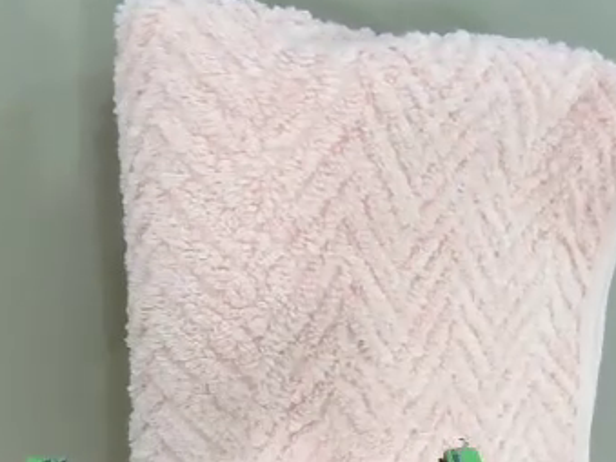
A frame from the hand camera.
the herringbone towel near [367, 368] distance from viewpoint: 8.2 in.
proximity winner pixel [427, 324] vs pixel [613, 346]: Pixel [427, 324].
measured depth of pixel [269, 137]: 7.6 in.
